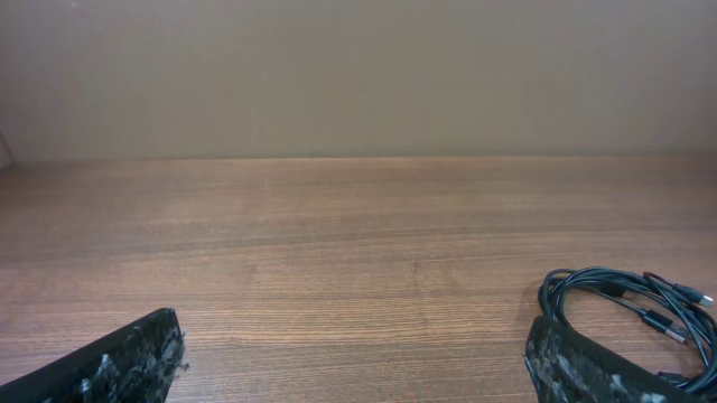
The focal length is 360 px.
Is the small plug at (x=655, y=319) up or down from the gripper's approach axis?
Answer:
Shift down.
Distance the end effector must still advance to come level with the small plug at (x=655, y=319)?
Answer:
6.4 in from the fingertips.
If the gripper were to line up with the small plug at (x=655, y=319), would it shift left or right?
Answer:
For the small plug at (x=655, y=319), it's right.
